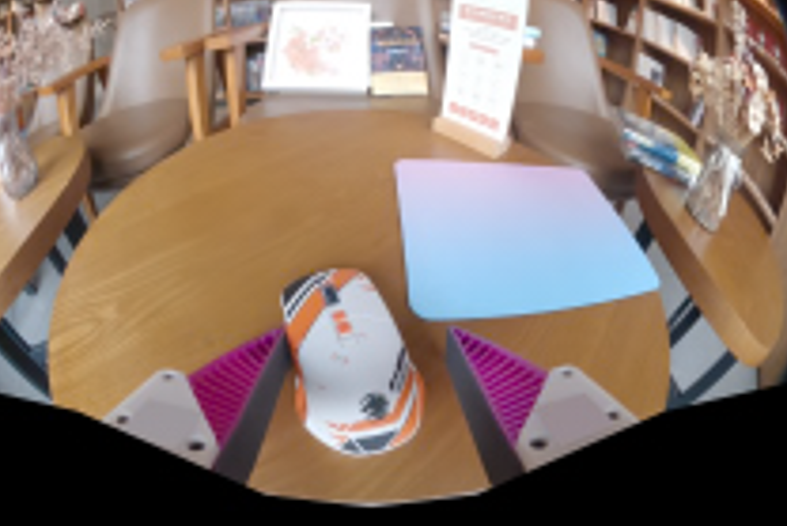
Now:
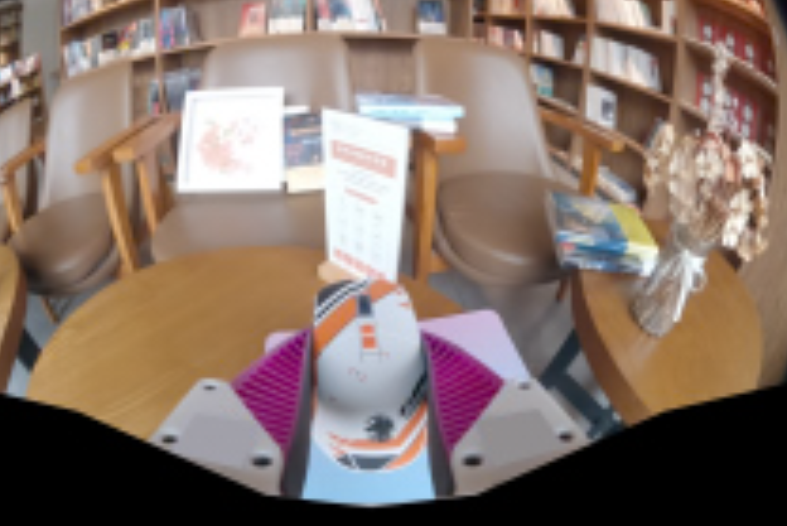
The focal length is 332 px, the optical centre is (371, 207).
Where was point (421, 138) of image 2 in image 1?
hidden
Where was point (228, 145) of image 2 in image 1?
[315, 50]
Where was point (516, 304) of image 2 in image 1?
hidden
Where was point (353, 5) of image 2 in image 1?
out of view
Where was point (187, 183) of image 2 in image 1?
[272, 81]
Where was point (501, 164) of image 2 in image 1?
[564, 98]
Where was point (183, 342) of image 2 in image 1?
[304, 166]
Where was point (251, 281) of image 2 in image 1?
[368, 129]
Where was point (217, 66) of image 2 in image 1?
out of view
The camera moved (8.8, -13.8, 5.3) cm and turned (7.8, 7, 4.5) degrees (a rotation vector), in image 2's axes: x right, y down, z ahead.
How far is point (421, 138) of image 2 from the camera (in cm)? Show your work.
Match in image 1: hidden, so can't triangulate
Depth by eye ≈ 64.1 cm
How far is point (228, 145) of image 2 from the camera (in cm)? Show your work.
Match in image 1: (315, 50)
Lens distortion: too large to triangulate
Depth by eye ≈ 80.8 cm
